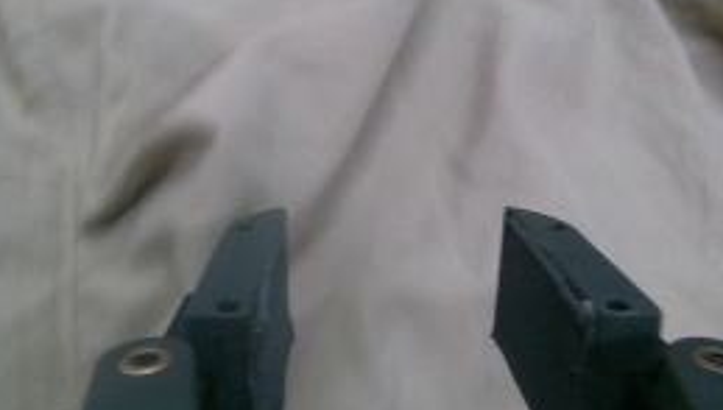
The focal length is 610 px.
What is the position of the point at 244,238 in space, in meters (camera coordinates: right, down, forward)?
(-0.018, 0.005, 0.093)

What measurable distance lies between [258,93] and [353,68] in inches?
1.29

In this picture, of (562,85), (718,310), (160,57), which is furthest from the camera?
(562,85)

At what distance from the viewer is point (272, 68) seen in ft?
0.56

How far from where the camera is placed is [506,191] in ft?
0.60

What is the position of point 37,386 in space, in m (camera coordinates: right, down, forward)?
(-0.053, 0.030, 0.095)

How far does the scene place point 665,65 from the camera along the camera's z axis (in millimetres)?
235

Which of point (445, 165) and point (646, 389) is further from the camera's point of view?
point (445, 165)

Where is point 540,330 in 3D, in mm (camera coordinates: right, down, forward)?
(25, 18, 85)

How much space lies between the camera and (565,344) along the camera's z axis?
7.8cm

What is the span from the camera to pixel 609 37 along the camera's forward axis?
0.779 feet

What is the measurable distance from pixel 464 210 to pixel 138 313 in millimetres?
97

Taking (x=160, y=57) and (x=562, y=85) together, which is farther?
(x=562, y=85)

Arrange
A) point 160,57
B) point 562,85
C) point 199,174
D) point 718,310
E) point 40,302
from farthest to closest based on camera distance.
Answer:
point 562,85
point 718,310
point 160,57
point 199,174
point 40,302

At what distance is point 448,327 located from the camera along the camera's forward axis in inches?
5.75

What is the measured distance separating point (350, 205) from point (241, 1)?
7.5 centimetres

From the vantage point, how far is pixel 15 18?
15.5 centimetres

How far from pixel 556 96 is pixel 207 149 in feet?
0.41

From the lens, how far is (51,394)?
3.73 inches

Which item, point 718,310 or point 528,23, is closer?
point 718,310

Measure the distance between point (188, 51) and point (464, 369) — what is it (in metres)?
0.11

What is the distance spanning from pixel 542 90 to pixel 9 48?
0.16m

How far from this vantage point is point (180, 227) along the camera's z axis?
128 mm
